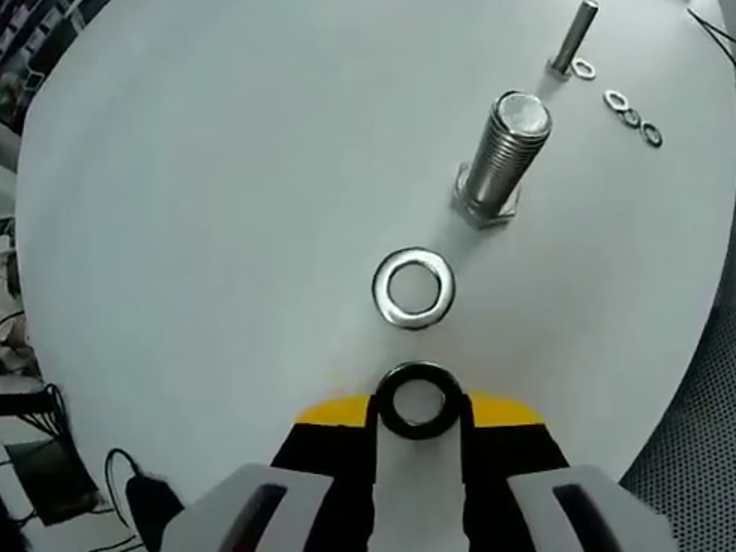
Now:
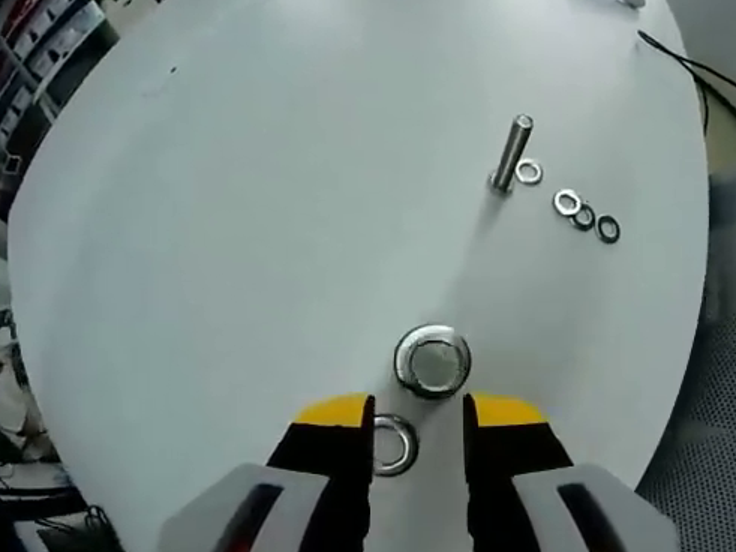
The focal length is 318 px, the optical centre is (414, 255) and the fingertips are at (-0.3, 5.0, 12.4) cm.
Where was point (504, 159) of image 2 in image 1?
[564, 44]
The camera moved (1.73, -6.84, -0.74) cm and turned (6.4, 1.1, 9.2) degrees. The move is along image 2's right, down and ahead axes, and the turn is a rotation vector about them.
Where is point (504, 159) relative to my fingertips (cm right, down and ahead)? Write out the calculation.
Match in image 1: (564, 44)
Lens distortion: too large to triangulate
Depth ≈ 15.6 cm
Right of the camera ≈ 4.7 cm
Down from the camera ≈ -5.0 cm
From the fingertips = (right, down, depth) - fingertips = (4.7, -5.0, 15.6) - (-0.3, 5.0, 12.4) = (5.0, -10.0, 3.2) cm
Is that point where the fingertips would close? no
